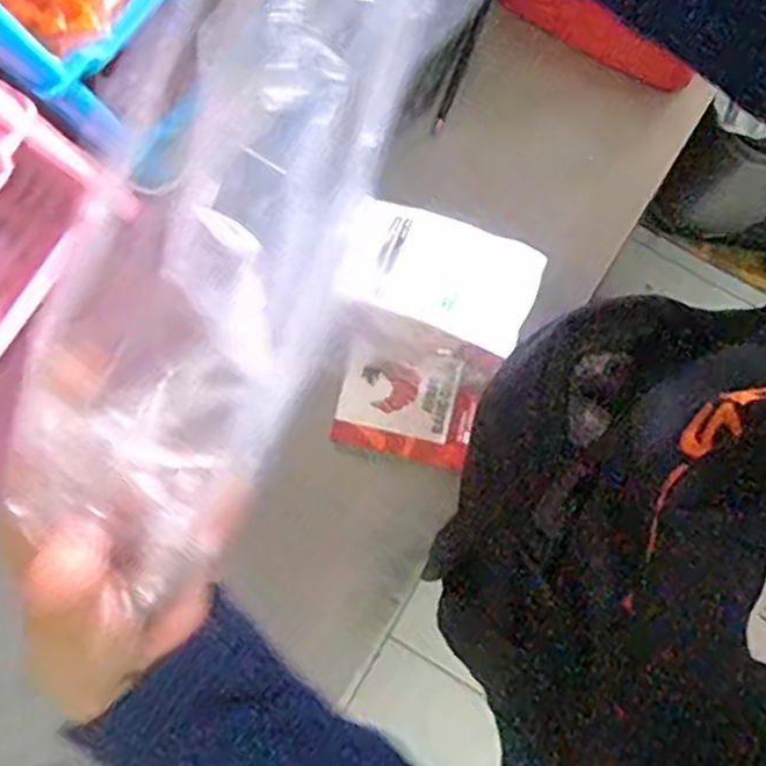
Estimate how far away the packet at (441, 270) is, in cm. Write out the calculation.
Edges: (345, 253), (530, 311)
True size: about 13.5 cm
Size in pixels = sqrt((530 - 345)^2 + (311 - 253)^2) = 194 px
Focal length: about 820 px
Depth = focal length * true size / size in pixels = 820 * 13.5 / 194 = 57.1 cm
